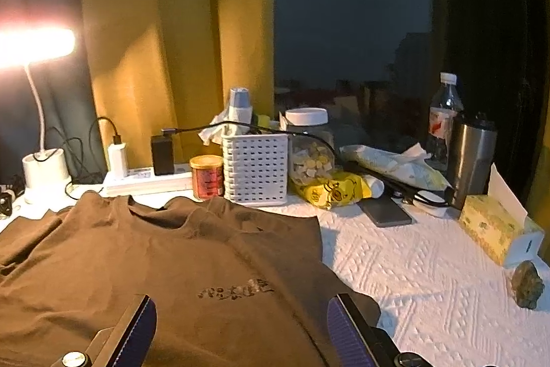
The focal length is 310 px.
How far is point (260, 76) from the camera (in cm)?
45.5
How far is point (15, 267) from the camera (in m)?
0.329
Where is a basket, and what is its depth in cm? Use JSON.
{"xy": [255, 160], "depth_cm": 44.8}
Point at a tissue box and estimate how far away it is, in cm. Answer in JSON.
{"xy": [500, 247], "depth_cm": 30.7}
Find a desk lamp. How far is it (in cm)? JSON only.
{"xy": [18, 47], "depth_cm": 32.7}
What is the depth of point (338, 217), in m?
0.445
